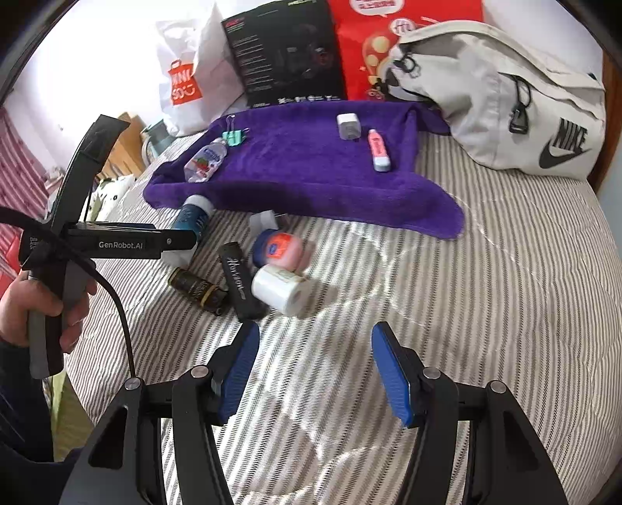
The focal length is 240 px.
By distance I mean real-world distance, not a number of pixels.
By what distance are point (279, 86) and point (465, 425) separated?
1.758 ft

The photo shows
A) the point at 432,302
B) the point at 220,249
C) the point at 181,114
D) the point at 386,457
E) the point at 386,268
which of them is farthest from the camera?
the point at 181,114

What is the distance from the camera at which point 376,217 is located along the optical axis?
18.8cm

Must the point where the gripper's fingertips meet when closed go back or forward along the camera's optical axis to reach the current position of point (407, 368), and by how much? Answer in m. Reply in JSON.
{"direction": "back", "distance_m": 0.053}

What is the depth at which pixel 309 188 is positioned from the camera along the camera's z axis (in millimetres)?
190

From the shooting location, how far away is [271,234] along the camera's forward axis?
195 mm

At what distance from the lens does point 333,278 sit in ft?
0.596

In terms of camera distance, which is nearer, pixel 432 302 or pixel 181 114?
pixel 432 302

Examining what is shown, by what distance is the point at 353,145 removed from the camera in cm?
26.9

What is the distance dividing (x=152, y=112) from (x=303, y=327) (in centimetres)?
96.3

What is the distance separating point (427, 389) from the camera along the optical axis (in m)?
0.066

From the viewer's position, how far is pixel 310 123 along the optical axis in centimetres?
32.0

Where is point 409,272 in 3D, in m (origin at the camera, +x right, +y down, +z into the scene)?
(0.070, 0.006, 0.171)

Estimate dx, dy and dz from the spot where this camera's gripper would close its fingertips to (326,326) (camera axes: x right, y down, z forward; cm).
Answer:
(0.6, 0.7, 3.2)

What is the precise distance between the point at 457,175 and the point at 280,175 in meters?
0.202

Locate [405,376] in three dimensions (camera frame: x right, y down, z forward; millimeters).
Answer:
(31, 39, 73)

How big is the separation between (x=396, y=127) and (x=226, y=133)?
0.870 feet

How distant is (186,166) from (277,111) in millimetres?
174

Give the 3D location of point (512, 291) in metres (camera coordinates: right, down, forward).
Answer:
(0.156, 0.022, 0.141)

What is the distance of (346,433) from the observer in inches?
4.68

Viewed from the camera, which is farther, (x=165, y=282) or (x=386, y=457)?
(x=165, y=282)

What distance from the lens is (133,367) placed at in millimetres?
166

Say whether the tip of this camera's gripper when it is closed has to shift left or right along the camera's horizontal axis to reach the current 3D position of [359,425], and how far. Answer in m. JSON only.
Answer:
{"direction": "right", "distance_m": 0.025}

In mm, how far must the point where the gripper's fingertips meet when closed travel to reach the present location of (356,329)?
38

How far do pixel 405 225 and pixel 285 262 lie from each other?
0.102 metres

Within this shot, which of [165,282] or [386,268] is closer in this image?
[386,268]

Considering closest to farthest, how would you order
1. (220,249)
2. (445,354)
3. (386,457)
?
(386,457)
(445,354)
(220,249)
